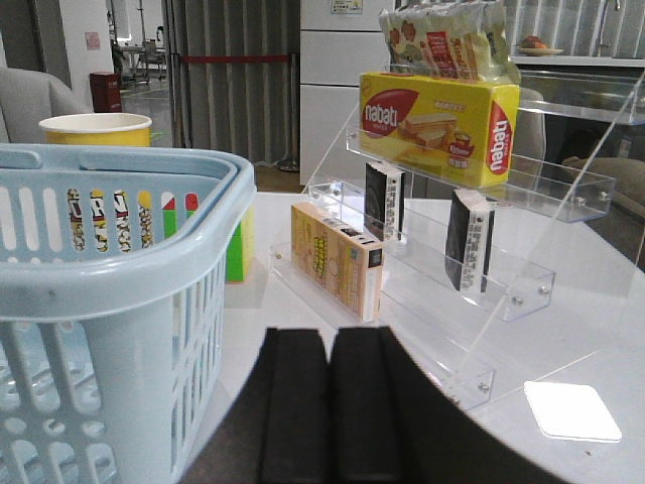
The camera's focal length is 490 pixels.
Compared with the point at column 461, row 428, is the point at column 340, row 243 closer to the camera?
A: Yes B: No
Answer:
B
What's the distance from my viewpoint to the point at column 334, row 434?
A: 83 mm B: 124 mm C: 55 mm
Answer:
A
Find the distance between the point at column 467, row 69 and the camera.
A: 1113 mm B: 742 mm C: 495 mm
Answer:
C
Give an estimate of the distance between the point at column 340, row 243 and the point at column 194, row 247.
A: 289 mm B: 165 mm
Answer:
A
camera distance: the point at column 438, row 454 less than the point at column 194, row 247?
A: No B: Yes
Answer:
B
